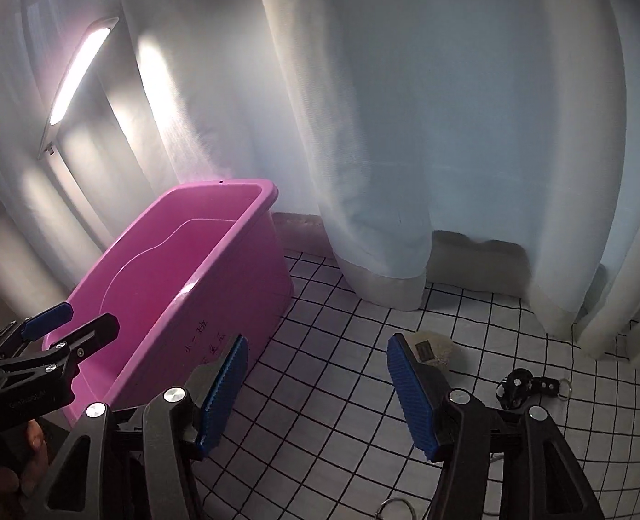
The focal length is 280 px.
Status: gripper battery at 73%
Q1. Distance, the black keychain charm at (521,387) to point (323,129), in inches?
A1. 12.8 inches

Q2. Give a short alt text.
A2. Pink tub and small items on a grid-patterned surface in front of white curtains.

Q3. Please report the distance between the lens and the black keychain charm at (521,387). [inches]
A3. 8.7 inches

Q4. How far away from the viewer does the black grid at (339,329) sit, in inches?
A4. 15.2 inches

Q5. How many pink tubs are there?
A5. One

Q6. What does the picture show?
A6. A gripper with blue pads reaches over a white surface with black grid lines, near a pink tub, a beige fuzzy item and a black item with a metal ring, with white curtains behind.

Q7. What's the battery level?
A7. 73%

